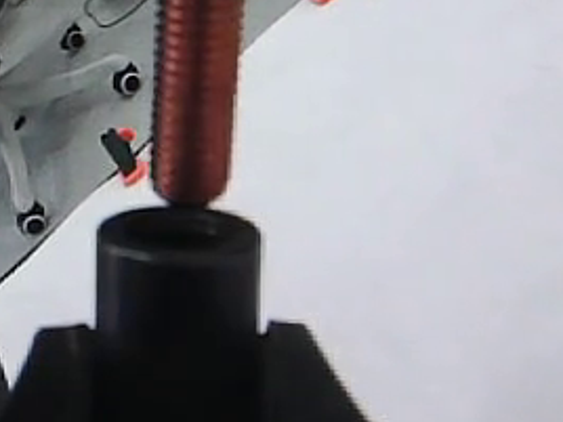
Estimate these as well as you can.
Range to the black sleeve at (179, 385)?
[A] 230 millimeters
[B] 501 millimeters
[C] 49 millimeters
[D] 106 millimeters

D

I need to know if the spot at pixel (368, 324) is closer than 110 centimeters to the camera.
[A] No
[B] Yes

B

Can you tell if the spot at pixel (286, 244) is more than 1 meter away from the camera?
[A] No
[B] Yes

A

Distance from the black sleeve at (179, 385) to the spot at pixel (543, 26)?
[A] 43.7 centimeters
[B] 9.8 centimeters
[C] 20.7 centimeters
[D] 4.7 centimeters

A

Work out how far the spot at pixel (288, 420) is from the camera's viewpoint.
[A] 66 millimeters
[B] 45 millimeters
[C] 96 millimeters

C

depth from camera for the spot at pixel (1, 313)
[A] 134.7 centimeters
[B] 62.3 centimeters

B

